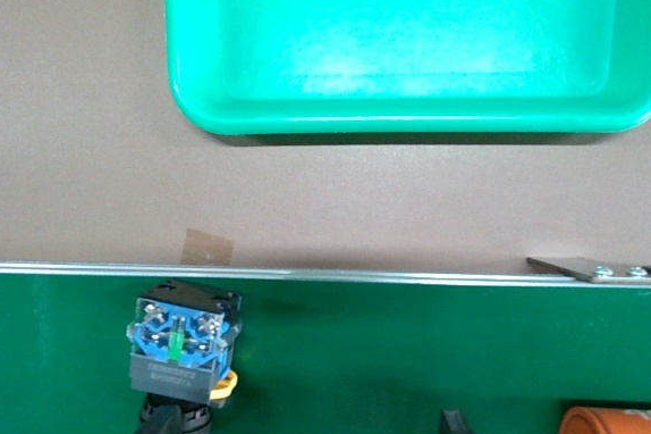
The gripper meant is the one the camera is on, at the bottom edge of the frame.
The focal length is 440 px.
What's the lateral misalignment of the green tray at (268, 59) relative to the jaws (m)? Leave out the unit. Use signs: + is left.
0.030
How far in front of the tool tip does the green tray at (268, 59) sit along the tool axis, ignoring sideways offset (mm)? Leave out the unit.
100
